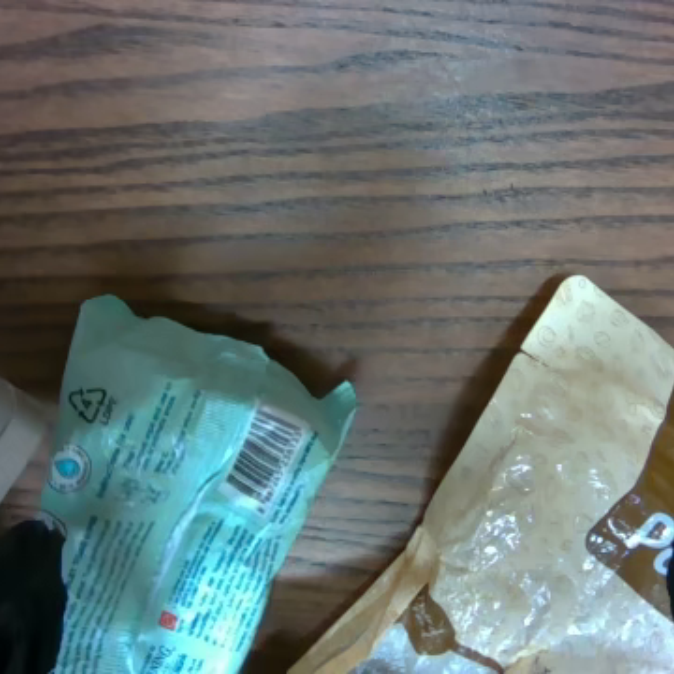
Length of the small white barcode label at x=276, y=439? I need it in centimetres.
About 2.6 cm
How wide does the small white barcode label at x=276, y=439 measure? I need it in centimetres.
About 1.4 cm
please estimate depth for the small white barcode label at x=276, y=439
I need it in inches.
About 6.5 in
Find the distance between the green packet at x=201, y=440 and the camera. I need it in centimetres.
About 16.2 cm
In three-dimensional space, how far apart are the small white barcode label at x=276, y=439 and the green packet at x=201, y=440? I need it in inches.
About 0.8 in
